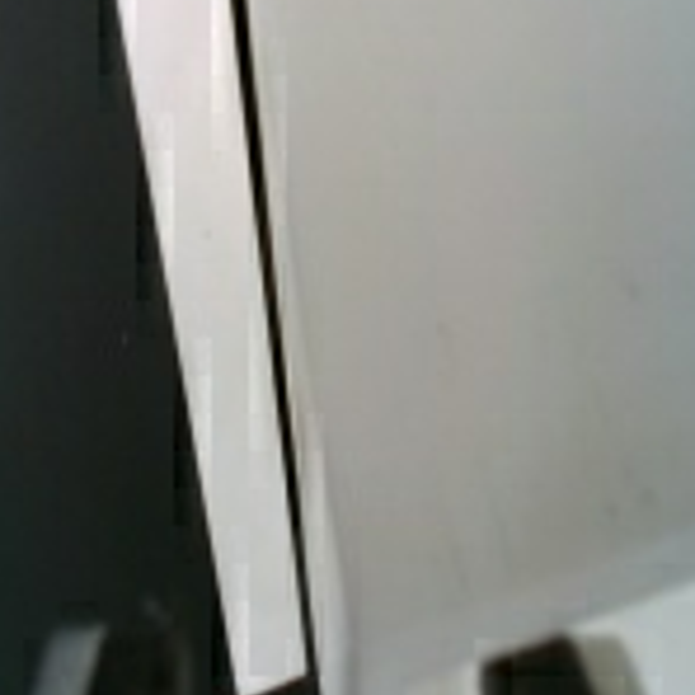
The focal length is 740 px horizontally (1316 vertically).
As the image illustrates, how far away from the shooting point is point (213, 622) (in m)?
0.244

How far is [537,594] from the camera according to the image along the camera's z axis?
64mm

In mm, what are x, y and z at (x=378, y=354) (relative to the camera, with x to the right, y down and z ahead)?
(3, 0, 78)

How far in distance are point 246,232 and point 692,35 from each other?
8.7 cm

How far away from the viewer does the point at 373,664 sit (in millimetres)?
63

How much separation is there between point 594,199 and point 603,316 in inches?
0.47

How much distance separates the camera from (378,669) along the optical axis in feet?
0.207

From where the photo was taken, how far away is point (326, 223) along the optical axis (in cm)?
8.9

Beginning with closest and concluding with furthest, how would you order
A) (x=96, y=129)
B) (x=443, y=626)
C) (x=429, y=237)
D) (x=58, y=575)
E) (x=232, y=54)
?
1. (x=443, y=626)
2. (x=429, y=237)
3. (x=232, y=54)
4. (x=96, y=129)
5. (x=58, y=575)

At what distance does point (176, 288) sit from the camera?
0.157 metres

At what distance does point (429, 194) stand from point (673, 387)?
0.096ft

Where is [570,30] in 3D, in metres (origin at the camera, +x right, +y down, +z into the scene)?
(0.031, -0.025, 0.104)

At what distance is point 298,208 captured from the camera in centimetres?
9.1

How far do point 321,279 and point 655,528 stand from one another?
3.7 cm

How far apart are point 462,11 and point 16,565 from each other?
172mm

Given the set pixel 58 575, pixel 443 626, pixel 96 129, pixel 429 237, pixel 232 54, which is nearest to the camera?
pixel 443 626

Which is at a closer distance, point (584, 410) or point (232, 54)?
point (584, 410)

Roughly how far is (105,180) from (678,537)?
145mm

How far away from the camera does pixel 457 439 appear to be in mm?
73

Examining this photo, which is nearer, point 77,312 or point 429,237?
point 429,237

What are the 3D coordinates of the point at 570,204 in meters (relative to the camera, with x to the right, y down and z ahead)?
(0.026, -0.009, 0.087)

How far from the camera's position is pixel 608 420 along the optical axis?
0.238 ft

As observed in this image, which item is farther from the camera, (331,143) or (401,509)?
(331,143)
